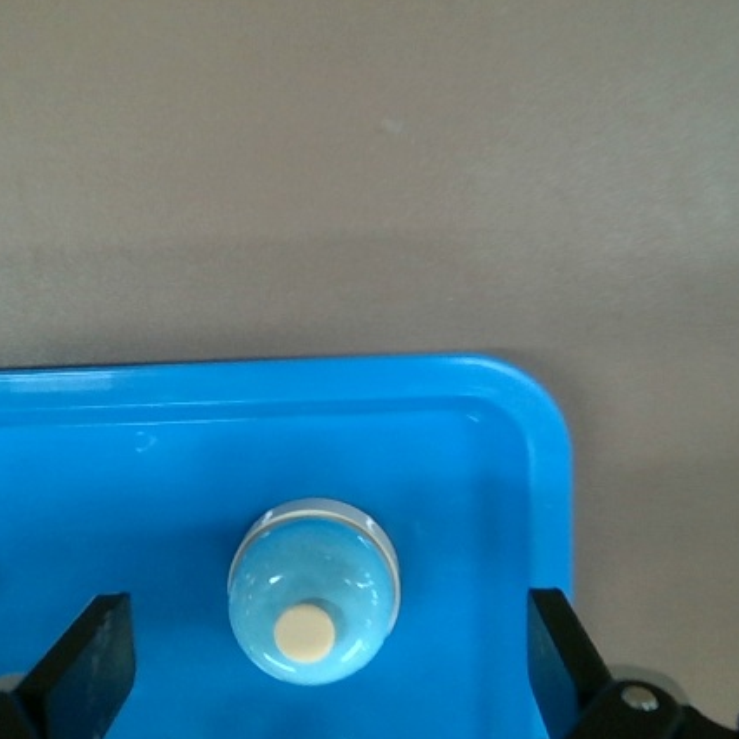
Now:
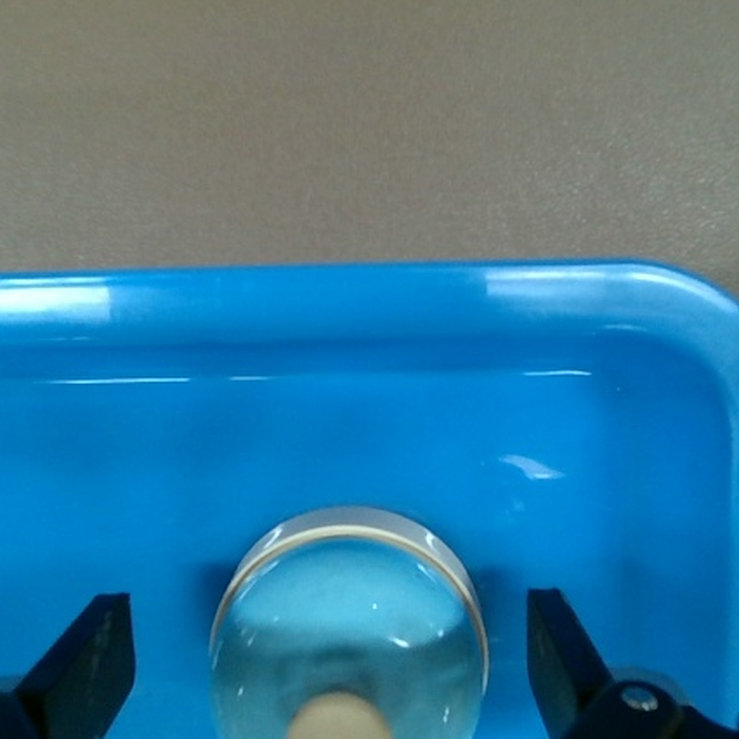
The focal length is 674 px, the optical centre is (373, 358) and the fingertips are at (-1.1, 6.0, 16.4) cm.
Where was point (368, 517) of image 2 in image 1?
[323, 504]
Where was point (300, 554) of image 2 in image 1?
[282, 528]
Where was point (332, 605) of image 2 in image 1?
[301, 556]
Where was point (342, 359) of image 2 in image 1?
[302, 407]
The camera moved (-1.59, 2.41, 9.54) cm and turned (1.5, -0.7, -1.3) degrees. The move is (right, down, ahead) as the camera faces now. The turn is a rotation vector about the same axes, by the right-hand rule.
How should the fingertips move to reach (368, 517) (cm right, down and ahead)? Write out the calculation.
Match in image 1: (323, 504)
Lens distortion: small
Without the rotation = (323, 504) rotated by (-1.5, 0.7, 1.3) degrees = (327, 521)
Shift in x = 327 - 368 = -41 px
Pixels from centre = 327 - 373 = -46 px
Depth = (focal length · move right - pixels from centre · move ahead) / shift = (674 · (-1.59) - (-46) · 9.54) / (-41) = (-1071.66 - (-438.84)) / (-41) = -632.82 / (-41) = 15.4 cm
Right of the camera = (x - centre x) · depth / focal length = (368 - 373) · 15.4 / 674 = -0.1 cm
Down from the camera = (y - centre y) · depth / focal length = (517 - 358) · 15.4 / 674 = 3.6 cm
From the fingertips = (right, down, depth) - fingertips = (-0.1, 3.6, 15.4) - (-1.1, 6.0, 16.4) = (1.0, -2.4, -1.0) cm
Between the fingers? no
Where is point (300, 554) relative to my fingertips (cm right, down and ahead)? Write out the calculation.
Match in image 1: (282, 528)
Lens distortion: small, but there's too little parallax to triangulate reliably
Depth ≈ 14.4 cm
Right of the camera = (x - centre x) · depth / focal length = (300 - 373) · 14.4 / 674 = -1.6 cm
Down from the camera = (y - centre y) · depth / focal length = (554 - 358) · 14.4 / 674 = 4.2 cm
From the fingertips = (right, down, depth) - fingertips = (-1.6, 4.2, 14.4) - (-1.1, 6.0, 16.4) = (-0.5, -1.8, -2.0) cm
Between the fingers? no
